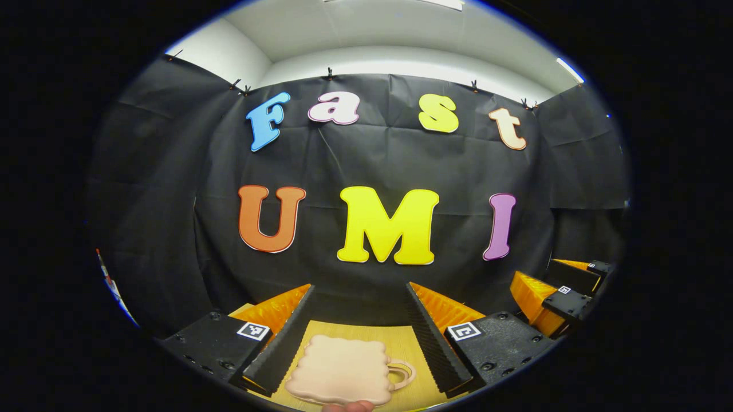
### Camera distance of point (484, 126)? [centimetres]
61.3 centimetres.

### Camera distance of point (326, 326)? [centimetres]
56.3 centimetres.

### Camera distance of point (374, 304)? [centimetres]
56.8 centimetres.

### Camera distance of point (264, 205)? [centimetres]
62.1 centimetres.

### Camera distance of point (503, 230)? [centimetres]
56.4 centimetres.

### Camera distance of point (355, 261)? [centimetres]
58.5 centimetres.

